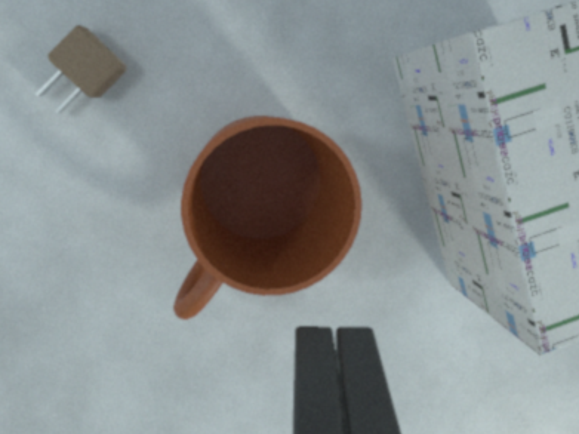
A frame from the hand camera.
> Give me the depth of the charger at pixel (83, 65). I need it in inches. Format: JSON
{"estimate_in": 10.0}
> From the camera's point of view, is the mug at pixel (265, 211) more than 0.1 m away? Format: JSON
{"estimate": true}
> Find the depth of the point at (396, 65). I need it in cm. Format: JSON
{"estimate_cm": 28.5}
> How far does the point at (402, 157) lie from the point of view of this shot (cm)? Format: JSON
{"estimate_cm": 30.1}
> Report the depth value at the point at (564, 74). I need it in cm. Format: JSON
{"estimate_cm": 20.1}
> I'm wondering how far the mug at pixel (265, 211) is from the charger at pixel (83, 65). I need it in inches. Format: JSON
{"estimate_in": 5.0}
